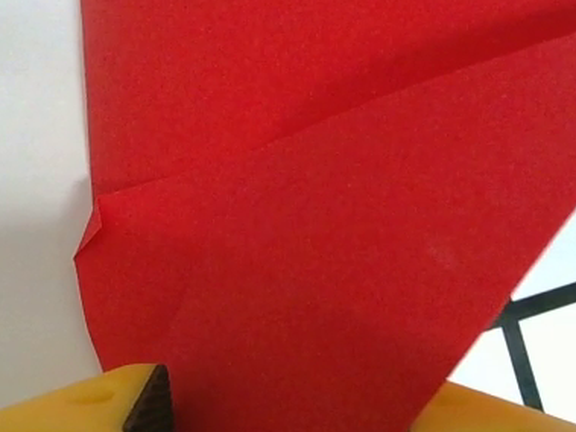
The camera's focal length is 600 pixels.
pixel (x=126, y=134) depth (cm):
10.9
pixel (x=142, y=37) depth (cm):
11.1
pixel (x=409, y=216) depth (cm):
7.5
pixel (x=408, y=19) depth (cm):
10.7
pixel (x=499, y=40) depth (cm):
9.7
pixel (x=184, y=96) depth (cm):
11.1
